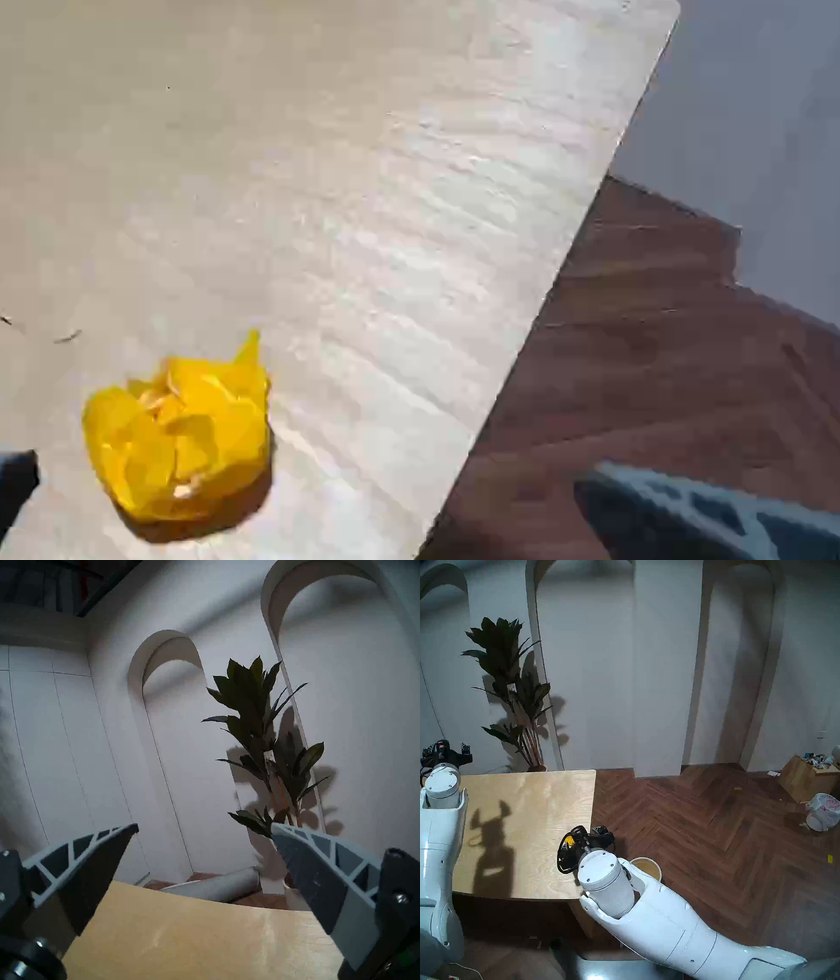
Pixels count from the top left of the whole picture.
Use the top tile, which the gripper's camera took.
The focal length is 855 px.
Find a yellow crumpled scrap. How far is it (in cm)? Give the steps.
Pixel: (182, 444)
Opposite edges: (96, 476), (268, 418)
Apparent size = √((268 - 96)² + (476 - 418)²) = 182 px
Physical size ≈ 3.7 cm
Distance from the camera = focal length × physical size / apparent size = 855 × 3.7 / 182 = 17.4 cm
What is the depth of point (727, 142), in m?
1.60
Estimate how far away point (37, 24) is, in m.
0.34
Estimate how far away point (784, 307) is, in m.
1.50
